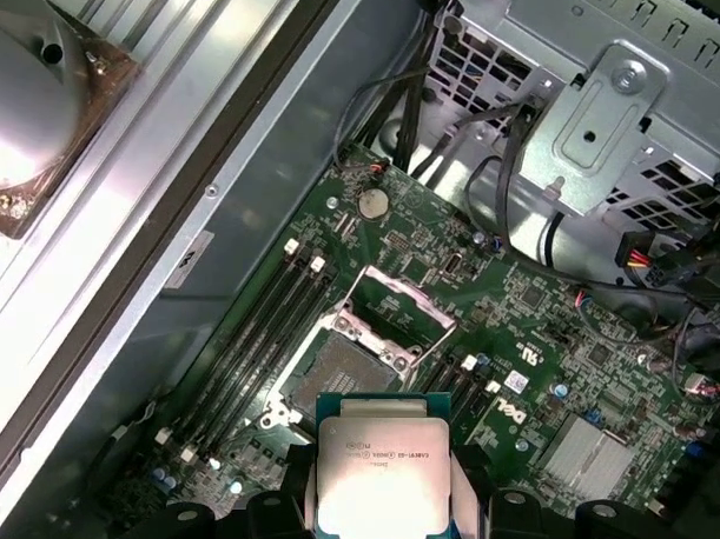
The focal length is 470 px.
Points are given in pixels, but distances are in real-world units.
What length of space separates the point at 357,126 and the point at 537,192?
0.455ft

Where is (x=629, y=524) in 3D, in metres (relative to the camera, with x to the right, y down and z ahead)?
(0.056, 0.053, 0.094)

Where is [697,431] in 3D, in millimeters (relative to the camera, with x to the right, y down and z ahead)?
(217, 104, 297)

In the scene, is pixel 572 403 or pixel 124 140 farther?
pixel 124 140

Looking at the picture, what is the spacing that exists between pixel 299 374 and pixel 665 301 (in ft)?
0.815

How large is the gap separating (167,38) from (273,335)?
9.38 inches

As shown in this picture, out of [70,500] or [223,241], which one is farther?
[70,500]

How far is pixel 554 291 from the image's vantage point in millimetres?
312

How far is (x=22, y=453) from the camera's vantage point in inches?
6.36

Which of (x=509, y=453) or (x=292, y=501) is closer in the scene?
(x=292, y=501)

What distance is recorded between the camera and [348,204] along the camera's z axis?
0.317 metres

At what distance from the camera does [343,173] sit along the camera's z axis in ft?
1.045

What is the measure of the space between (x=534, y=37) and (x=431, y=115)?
10.5cm

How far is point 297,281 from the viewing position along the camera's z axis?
12.28 inches

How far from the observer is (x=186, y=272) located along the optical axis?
8.30 inches

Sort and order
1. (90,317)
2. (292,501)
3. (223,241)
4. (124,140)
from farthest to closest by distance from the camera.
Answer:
(124,140) → (223,241) → (90,317) → (292,501)

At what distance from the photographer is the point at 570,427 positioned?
0.970 feet

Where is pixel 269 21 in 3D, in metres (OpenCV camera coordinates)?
(-0.068, -0.185, 0.349)

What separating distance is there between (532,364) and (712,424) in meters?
0.124

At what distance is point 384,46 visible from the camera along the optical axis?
0.277 metres

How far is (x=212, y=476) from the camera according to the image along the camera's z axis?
0.306 m

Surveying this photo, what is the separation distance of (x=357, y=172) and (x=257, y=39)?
0.436 feet

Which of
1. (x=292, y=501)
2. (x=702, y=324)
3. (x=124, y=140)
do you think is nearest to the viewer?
(x=292, y=501)
